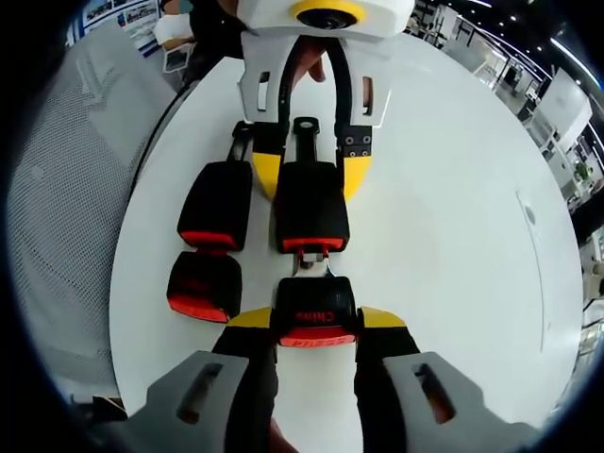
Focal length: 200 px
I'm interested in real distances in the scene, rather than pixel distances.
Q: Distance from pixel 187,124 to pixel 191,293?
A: 9.3 in
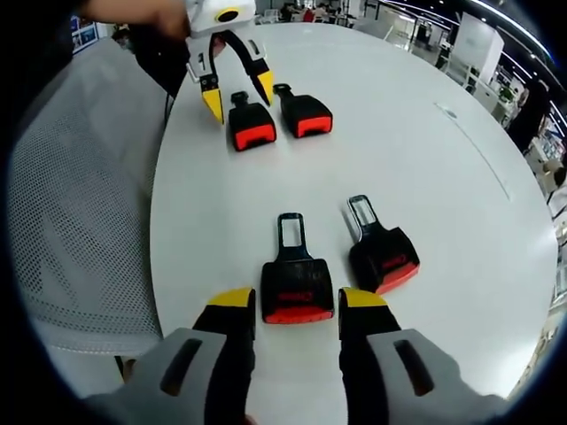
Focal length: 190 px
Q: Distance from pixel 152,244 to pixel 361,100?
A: 14.6 in
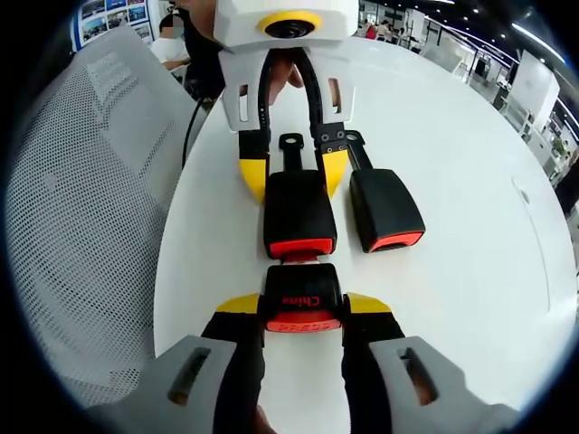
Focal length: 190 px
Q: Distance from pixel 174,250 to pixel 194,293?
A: 1.8 in
